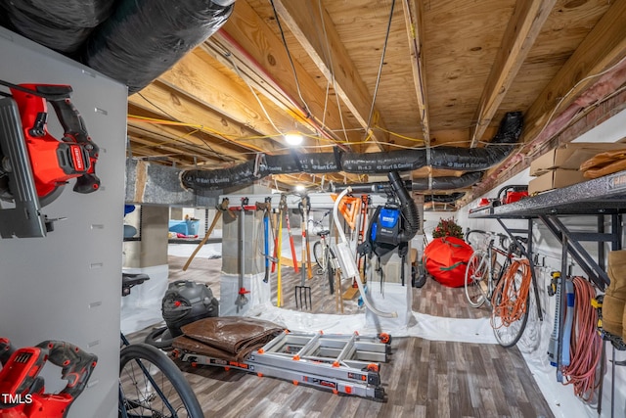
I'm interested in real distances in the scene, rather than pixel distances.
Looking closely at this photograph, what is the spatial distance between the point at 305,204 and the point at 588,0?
2.97 meters

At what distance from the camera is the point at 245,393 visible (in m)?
2.62

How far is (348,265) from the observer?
3.06m

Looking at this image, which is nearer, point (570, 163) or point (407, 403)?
point (570, 163)

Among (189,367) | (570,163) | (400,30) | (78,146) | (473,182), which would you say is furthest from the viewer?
(473,182)

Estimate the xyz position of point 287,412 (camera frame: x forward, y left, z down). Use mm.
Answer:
(2344, 192, 1503)

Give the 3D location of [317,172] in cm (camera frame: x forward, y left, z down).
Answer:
(342, -5, -39)

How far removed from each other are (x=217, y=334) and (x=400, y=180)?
2.40 metres

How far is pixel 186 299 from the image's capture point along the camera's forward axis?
3.38m

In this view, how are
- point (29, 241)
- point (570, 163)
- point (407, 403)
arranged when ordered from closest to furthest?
point (29, 241)
point (570, 163)
point (407, 403)

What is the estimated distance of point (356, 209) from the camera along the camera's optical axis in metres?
3.76

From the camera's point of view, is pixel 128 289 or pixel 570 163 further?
pixel 128 289

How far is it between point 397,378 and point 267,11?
2.95 m

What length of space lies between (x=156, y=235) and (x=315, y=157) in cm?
341

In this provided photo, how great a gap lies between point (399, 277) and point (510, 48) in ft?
9.76

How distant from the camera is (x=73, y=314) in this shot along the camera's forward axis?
0.95 m

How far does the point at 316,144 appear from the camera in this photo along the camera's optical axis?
145 inches

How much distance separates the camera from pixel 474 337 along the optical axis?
3.69m

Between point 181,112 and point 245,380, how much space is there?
93.1 inches

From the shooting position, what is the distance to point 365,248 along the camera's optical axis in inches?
144

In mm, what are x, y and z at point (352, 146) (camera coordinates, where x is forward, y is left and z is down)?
(3533, -441, -697)

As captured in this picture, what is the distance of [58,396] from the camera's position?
2.38 ft

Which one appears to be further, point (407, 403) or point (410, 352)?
point (410, 352)
